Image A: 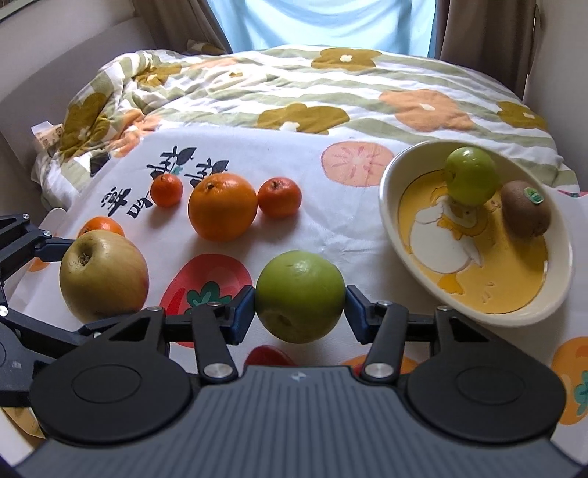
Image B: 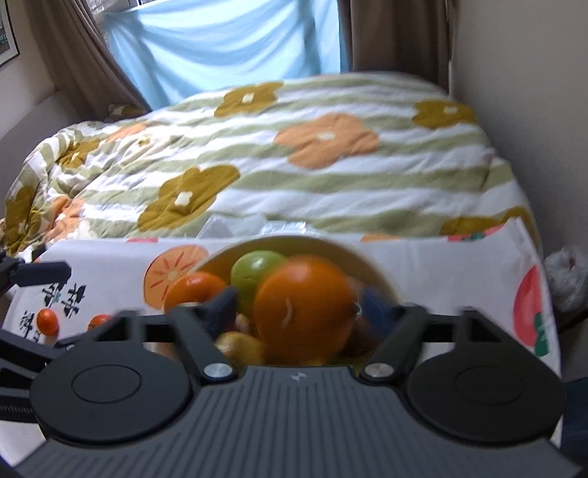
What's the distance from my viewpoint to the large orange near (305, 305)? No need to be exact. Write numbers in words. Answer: one hundred twenty-nine millimetres
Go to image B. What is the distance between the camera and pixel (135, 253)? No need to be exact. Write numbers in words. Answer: three hundred six millimetres
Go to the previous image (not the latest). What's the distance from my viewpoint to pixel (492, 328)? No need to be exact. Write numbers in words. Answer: one hundred sixty millimetres
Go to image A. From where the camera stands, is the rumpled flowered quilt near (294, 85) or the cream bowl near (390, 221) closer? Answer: the cream bowl
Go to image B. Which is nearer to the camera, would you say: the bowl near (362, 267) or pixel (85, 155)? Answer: the bowl near (362, 267)
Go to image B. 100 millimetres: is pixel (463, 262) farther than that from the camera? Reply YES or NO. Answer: YES
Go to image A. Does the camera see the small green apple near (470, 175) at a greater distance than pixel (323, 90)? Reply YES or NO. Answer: NO
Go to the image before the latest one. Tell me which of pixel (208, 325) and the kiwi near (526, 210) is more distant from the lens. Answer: the kiwi near (526, 210)
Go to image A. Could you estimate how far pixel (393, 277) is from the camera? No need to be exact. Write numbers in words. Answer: two hundred two millimetres
